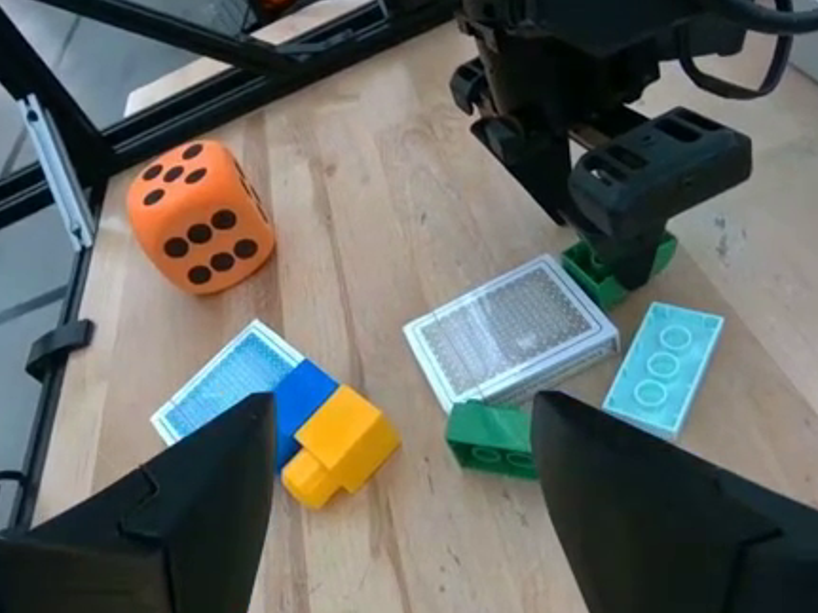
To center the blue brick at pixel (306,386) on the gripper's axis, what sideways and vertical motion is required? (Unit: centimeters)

The alignment correction needed for the blue brick at pixel (306,386) in the end effector's frame is 3 cm left and 10 cm down.

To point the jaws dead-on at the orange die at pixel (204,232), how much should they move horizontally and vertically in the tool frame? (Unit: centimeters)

It's 11 cm left and 4 cm down in the gripper's frame.

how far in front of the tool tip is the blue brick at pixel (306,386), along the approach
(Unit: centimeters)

20 cm from the fingertips.

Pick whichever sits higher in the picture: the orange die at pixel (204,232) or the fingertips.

In the picture, the orange die at pixel (204,232) appears higher than the fingertips.

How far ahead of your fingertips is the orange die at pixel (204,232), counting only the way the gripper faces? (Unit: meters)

0.31 m forward.

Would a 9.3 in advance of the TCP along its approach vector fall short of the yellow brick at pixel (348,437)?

no

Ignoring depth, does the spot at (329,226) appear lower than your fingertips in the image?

No.

